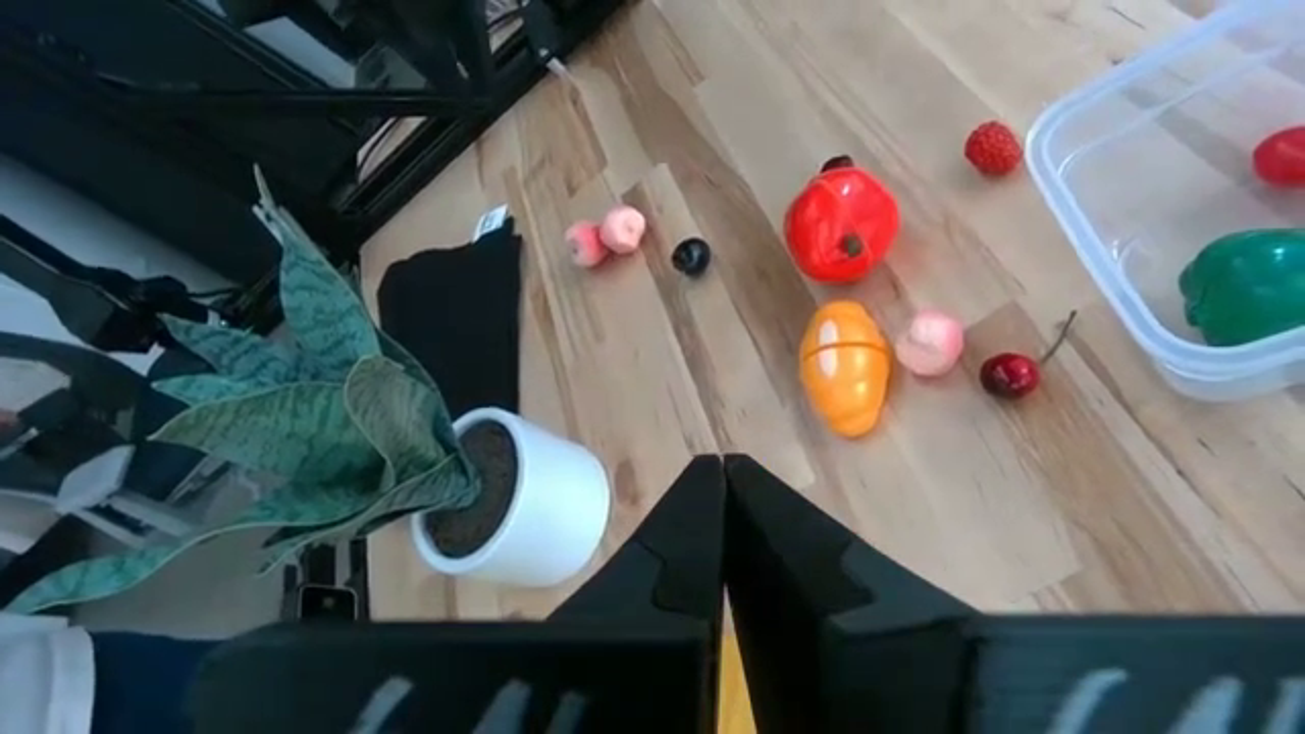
- Of the left or right border of the picture, which does the small red berry at (x=994, y=147) sit nearer to?
- Right
- Would the cherry at (x=1010, y=372) appear on the left or right if this photo were shown mirrored?
- Left
- Scanning the photo from top to bottom, do you reach the red fruit at (x=841, y=221) after the cherry at (x=1010, y=372)?
- No
- Turning the camera which way, left or right, would fail to move the small red berry at (x=994, y=147) toward the centre of the frame?
- Left
- From the viewpoint of someone looking out from the camera, is the cherry at (x=1010, y=372) on their right or left?
- Right
